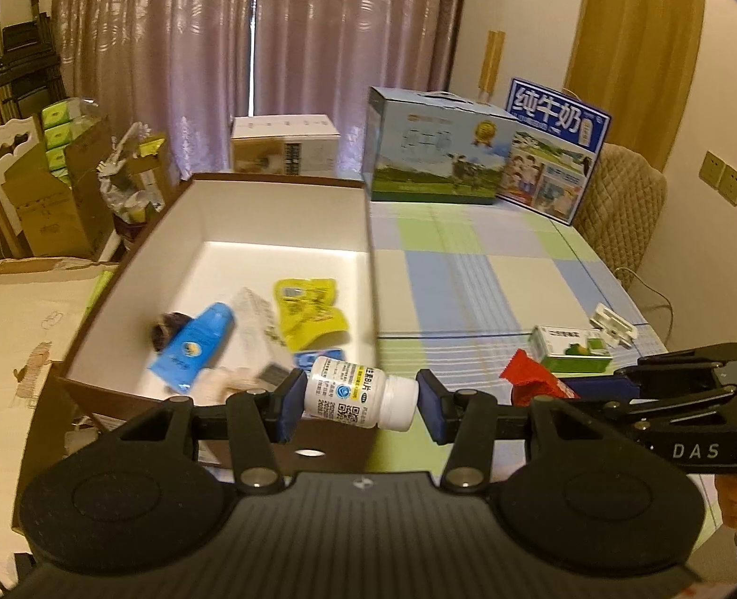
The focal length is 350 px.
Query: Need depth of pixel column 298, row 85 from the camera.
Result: Pixel column 298, row 85 sits about 1.214 m away.
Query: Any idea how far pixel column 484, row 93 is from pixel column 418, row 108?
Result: Around 0.621 m.
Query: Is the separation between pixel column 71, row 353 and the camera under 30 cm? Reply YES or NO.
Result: YES
